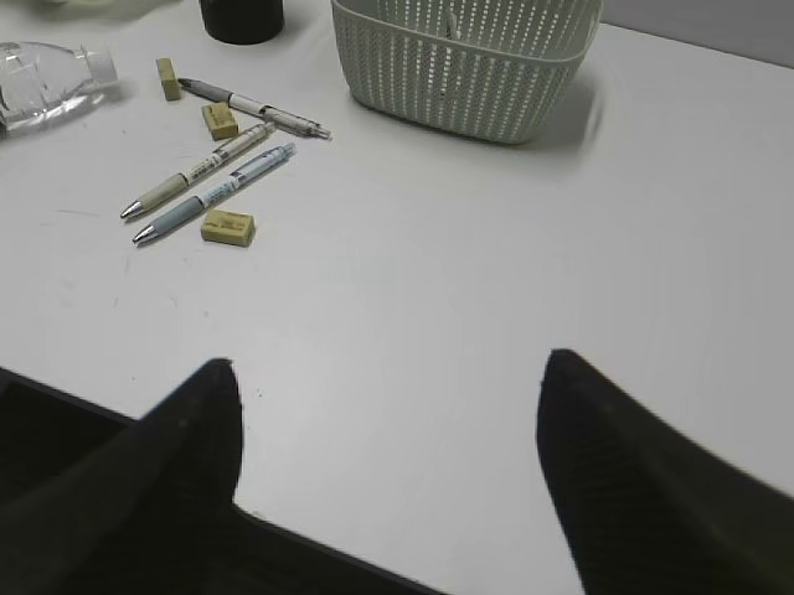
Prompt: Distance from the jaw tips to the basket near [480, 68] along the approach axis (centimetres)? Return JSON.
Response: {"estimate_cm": 37.5}

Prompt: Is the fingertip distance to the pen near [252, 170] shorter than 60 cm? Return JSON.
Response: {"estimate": true}

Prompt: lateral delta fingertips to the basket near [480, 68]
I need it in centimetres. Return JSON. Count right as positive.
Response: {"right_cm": 7.2}

